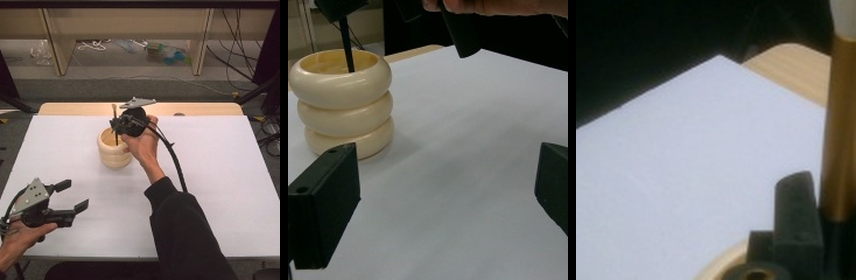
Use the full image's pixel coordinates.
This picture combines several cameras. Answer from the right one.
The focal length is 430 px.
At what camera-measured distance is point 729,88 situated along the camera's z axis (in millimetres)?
429

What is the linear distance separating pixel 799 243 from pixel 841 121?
24mm

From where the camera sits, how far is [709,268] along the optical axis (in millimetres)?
152

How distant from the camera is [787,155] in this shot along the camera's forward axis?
34.1 cm

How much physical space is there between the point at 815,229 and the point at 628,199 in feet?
0.885

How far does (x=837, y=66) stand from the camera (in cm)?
7.7

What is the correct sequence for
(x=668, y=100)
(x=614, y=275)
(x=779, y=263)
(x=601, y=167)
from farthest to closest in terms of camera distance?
(x=668, y=100)
(x=601, y=167)
(x=614, y=275)
(x=779, y=263)

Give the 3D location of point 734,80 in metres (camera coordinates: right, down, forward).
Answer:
(0.020, -0.058, 0.438)

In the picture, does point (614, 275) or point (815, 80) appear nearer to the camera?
point (614, 275)

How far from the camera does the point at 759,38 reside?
1.430 m

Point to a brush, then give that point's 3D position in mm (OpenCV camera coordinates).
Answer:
(849, 128), at (25, -2, 80)

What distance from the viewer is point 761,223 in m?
0.292

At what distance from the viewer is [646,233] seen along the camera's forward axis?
304mm

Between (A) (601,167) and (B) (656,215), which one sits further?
(A) (601,167)

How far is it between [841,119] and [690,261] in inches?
8.63

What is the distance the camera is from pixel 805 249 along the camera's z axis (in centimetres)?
7.3

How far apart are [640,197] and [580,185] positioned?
53mm

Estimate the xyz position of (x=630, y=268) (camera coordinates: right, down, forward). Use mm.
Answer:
(-54, 83, 283)
